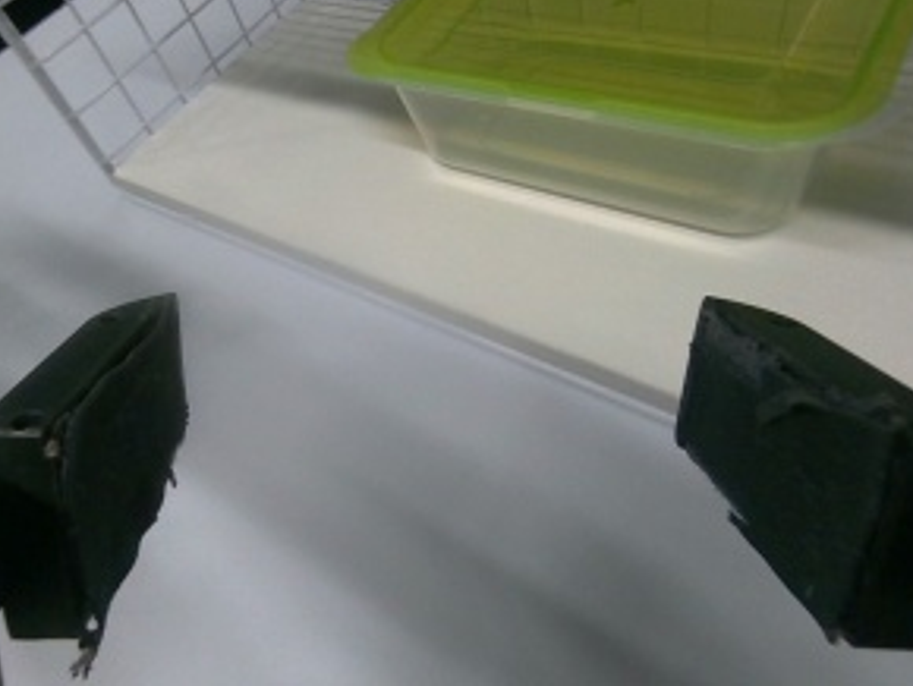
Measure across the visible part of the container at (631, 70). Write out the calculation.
Physical span ≈ 13.1 cm
Edge pixels: (395, 83), (898, 83)
Span in pixels = 898 − 395 = 503 px
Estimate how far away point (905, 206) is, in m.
0.197
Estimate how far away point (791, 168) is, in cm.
17.9
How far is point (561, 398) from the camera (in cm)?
20.3
